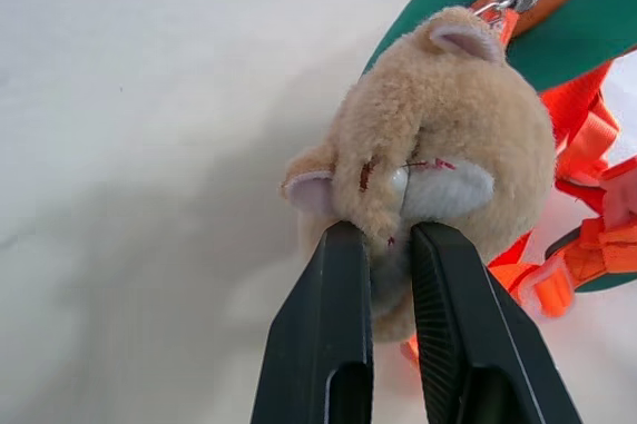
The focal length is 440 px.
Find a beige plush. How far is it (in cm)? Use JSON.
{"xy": [439, 137], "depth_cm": 9.0}
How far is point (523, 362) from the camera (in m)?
0.06
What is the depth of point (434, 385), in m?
0.07
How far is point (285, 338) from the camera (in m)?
0.07
